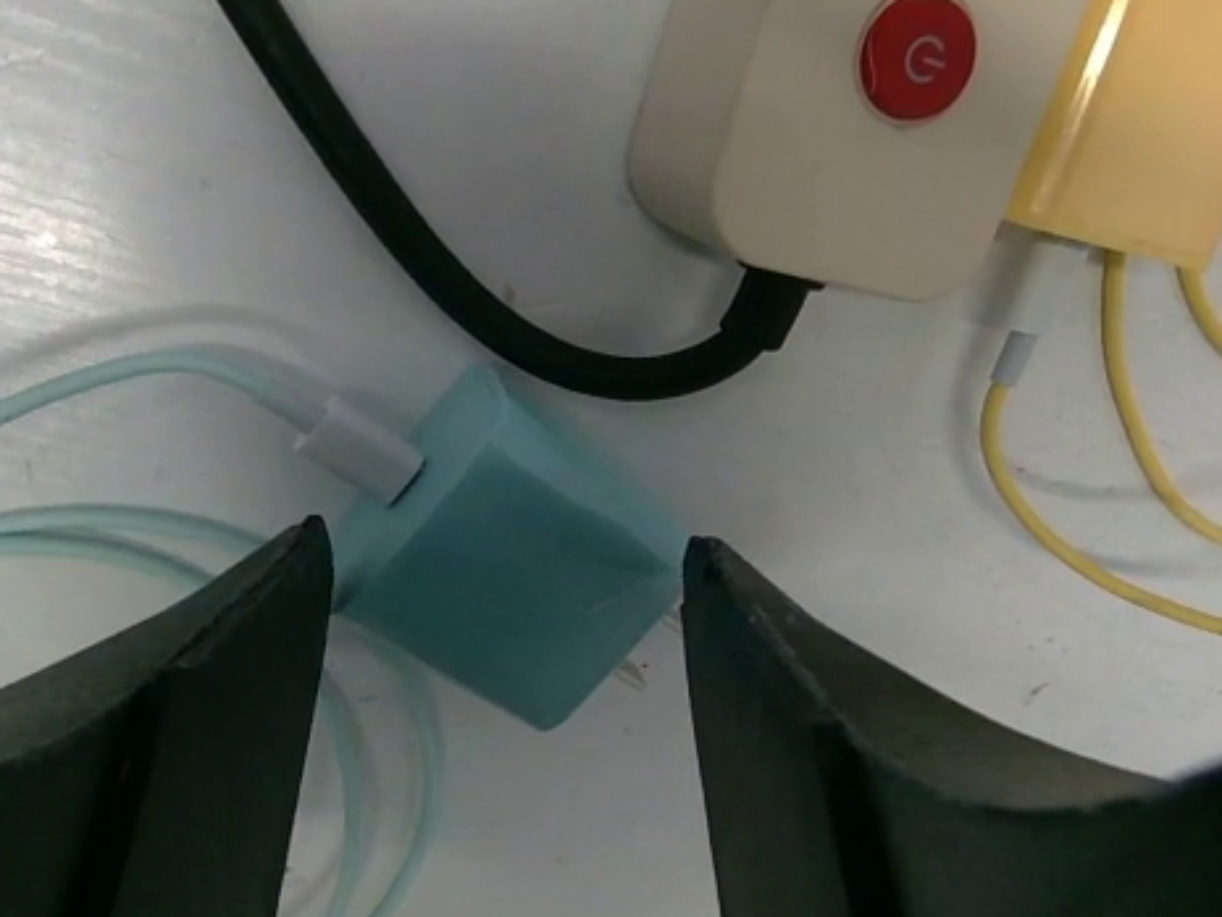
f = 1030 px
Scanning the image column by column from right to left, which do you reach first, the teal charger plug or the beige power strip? The beige power strip.
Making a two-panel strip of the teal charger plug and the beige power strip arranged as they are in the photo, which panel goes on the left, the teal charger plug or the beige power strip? The teal charger plug.
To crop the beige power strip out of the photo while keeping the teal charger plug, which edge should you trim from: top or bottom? Top.
